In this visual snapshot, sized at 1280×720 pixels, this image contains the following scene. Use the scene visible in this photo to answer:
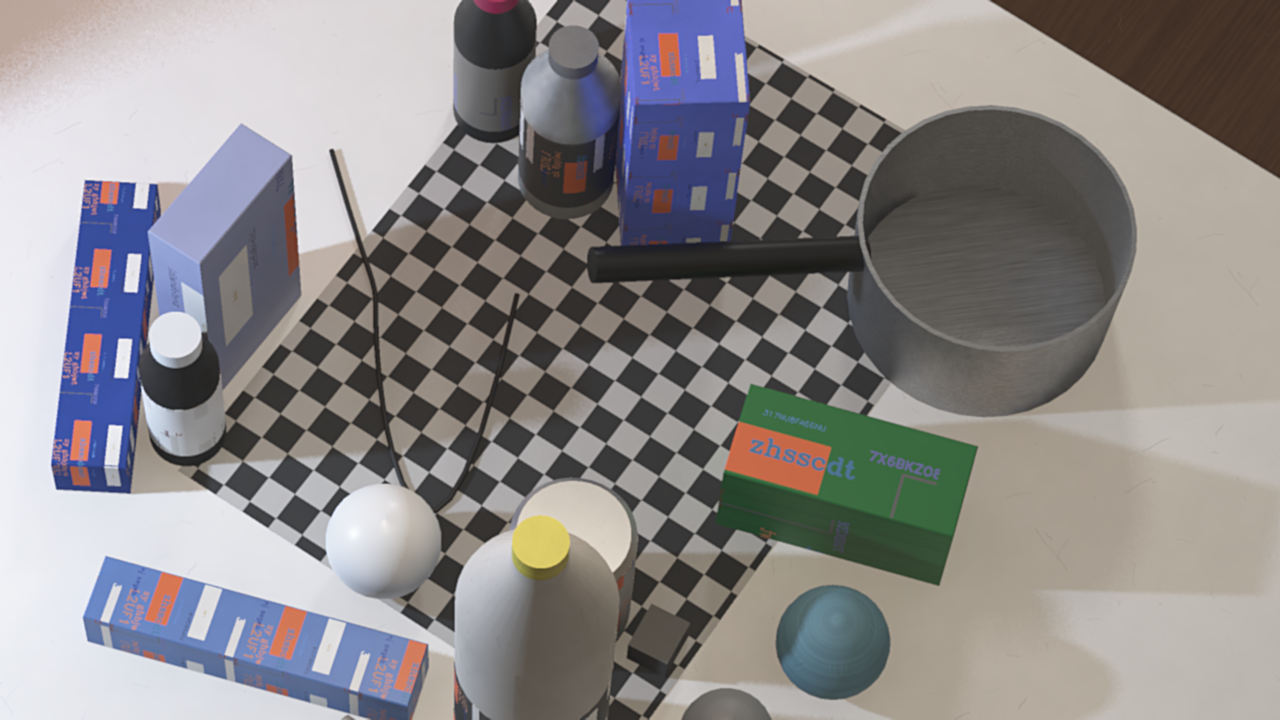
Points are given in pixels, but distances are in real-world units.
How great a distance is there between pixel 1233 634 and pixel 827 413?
0.282 metres

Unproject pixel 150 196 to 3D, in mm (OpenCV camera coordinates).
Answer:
(-302, -101, 2401)

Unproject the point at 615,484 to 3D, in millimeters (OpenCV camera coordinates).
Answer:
(-15, 76, 2368)

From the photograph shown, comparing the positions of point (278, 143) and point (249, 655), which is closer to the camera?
point (249, 655)

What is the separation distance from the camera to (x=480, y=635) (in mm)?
2057

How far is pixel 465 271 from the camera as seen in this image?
242.9cm

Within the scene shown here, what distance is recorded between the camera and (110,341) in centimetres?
235.4

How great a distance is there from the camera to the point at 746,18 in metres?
2.523

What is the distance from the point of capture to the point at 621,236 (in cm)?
242.9

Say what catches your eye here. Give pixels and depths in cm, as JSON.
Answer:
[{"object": "pot", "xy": [956, 259], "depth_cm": 244.5}, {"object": "bottle", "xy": [568, 126], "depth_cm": 234.9}]

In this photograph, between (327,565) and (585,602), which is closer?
(585,602)

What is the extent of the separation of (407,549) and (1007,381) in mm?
380

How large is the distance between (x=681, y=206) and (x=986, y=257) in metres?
0.204

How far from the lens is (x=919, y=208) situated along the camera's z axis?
8.070 feet

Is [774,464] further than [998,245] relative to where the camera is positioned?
No

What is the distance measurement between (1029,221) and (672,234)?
0.231 m

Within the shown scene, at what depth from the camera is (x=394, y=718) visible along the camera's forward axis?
7.476 ft

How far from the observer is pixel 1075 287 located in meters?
2.440
